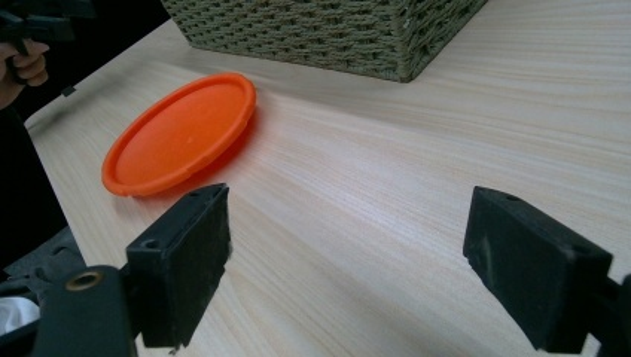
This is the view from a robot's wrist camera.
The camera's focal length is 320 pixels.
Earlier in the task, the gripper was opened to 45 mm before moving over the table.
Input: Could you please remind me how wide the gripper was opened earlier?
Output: The gripper was opened to 45 mm earlier.
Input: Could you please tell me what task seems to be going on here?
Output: The open gripper seems to be working at a table, perhaps about to pick up the orange plate or disc.
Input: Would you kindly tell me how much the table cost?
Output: I can't tell its price from a photo.
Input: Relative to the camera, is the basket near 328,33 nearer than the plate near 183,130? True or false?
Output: true
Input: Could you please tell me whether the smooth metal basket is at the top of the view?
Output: It's at the top, but it's woven, not smooth metal.
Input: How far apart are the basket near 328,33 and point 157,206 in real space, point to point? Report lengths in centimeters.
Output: about 19.2 centimetres
